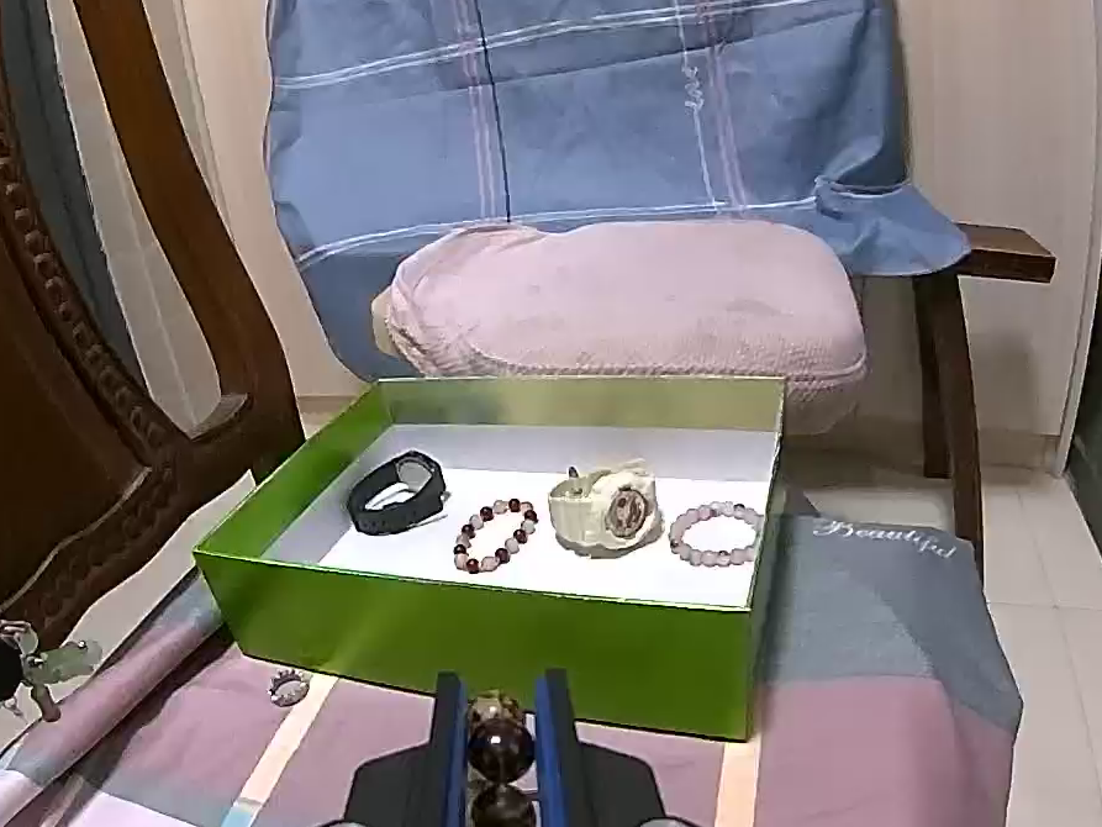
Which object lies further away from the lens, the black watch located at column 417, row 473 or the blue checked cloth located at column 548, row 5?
It would be the blue checked cloth.

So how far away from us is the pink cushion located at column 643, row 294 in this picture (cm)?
Depth: 57 cm.

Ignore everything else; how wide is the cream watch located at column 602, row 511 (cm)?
6 cm wide.

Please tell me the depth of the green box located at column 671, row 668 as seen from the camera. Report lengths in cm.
About 29 cm from the camera.

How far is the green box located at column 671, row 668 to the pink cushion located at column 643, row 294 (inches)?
Close to 14 in.

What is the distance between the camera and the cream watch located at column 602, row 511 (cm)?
About 41 cm.

